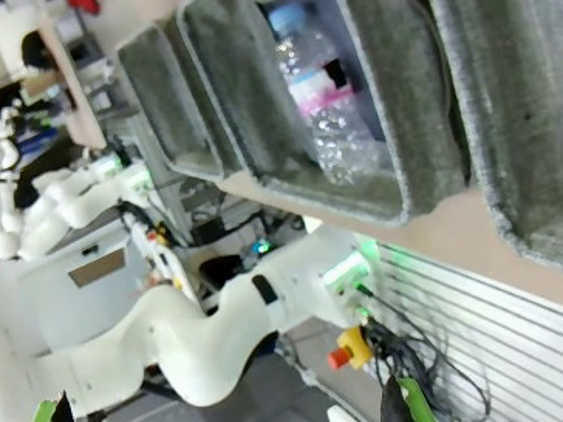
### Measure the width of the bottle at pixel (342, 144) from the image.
That'd be about 49 mm.

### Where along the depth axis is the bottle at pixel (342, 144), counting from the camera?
About 483 mm.

